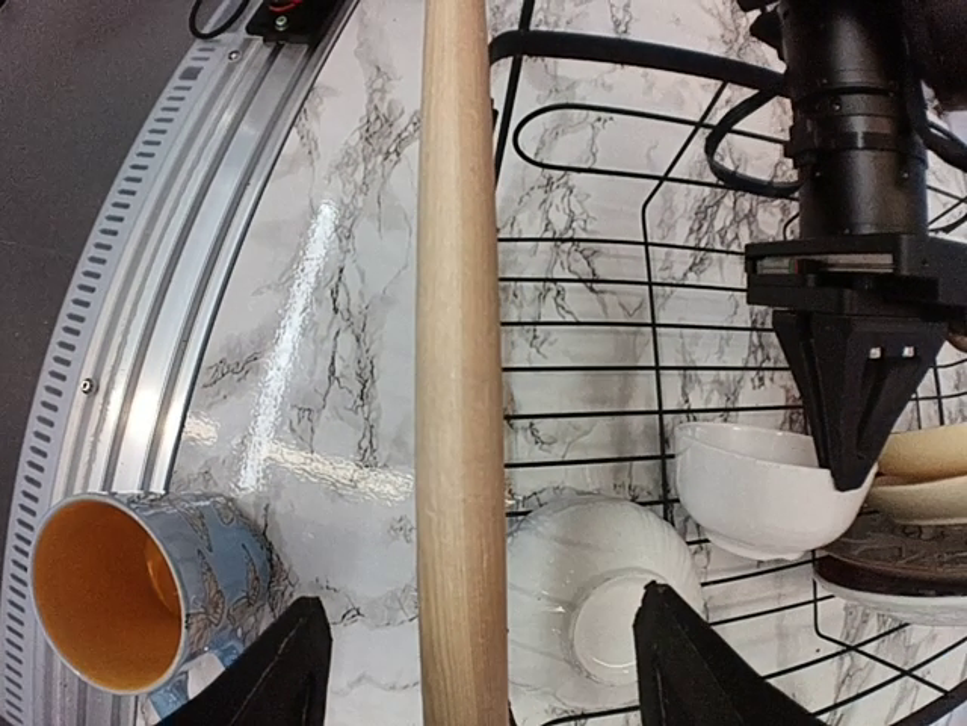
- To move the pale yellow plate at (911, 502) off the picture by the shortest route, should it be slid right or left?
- right
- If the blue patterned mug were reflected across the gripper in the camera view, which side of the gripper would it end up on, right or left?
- right
